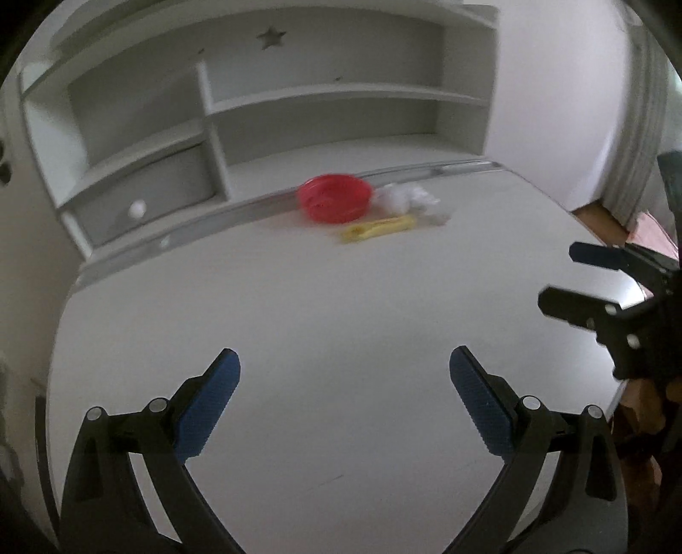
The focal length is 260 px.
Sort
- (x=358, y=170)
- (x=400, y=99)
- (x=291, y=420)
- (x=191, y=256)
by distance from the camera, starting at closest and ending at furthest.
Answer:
(x=291, y=420)
(x=191, y=256)
(x=358, y=170)
(x=400, y=99)

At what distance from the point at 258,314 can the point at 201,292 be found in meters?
0.07

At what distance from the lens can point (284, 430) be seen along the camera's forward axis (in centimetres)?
13.9

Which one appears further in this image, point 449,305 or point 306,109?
point 306,109

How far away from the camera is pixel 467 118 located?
0.43m

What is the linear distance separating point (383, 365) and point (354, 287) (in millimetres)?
73

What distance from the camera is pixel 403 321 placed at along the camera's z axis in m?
0.19

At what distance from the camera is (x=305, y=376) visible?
165mm

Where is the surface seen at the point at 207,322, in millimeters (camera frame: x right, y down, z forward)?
(-111, 38, 193)

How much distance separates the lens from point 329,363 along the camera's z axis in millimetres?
171

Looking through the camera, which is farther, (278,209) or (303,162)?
(303,162)

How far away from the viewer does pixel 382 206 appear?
0.26 meters

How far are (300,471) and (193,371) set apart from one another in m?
0.10

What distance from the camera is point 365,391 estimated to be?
6.18 inches

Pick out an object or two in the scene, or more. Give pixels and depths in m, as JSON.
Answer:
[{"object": "flat yellow wrapper", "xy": [380, 228], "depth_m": 0.256}, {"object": "red bowl", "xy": [335, 198], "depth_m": 0.301}, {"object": "white bench", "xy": [299, 324], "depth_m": 0.193}]

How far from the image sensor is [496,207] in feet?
1.01

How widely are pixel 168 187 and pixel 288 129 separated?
241mm

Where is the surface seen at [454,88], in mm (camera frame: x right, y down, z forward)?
(240, -402, 418)
